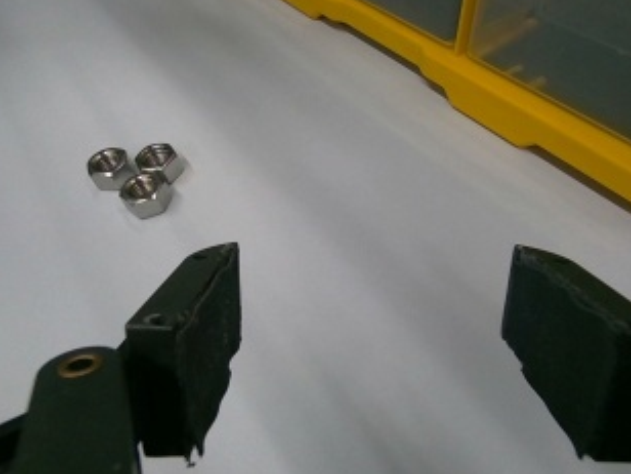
Is point column 191, row 247 out past 150 millimeters from the camera? (Y/N)
Y
Is point column 76, row 335 out past 100 millimeters from the camera? (Y/N)
Y
Is point column 396, row 228 out past 160 millimeters from the camera? (Y/N)
Y
Is point column 320, row 97 out past 370 millimeters from the camera? (Y/N)
N
Is point column 232, row 407 out past 120 millimeters from the camera? (Y/N)
Y
Is point column 44, row 442 out past 86 millimeters from the camera? (Y/N)
N
